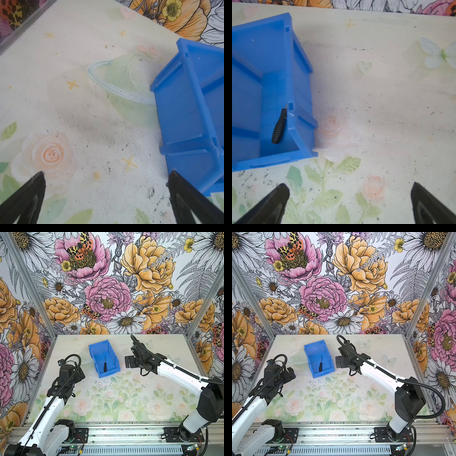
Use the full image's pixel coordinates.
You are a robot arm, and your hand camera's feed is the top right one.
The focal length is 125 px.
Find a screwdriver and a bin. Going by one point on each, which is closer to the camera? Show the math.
Screwdriver: at (278, 128), depth ≈ 26.9 cm
Bin: at (235, 87), depth ≈ 24.3 cm
Comparison: 24.3 < 26.9
Answer: bin
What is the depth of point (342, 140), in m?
0.270
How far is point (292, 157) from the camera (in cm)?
21.6
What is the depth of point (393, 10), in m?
0.360
